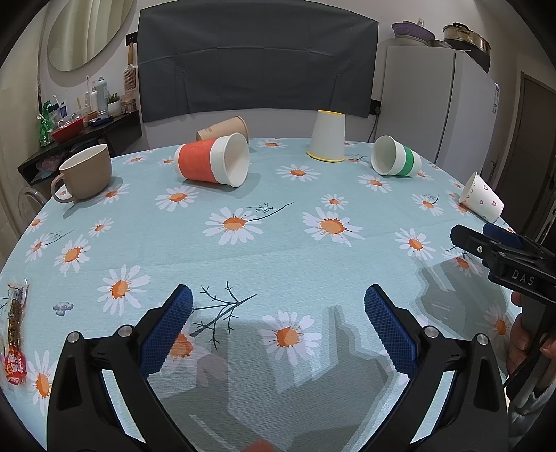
The depth of the spot at column 248, row 250 is 7.6 inches.
The photo places the spot at column 246, row 56 at a depth of 27.7 inches.
The photo places the spot at column 420, row 313 at a depth of 5.6 inches.
